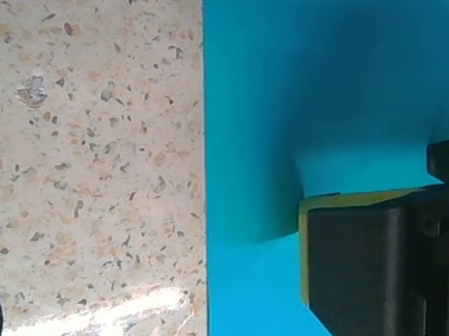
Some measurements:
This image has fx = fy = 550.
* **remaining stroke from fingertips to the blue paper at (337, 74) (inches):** 5.4
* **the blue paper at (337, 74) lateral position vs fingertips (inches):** right by 1.2
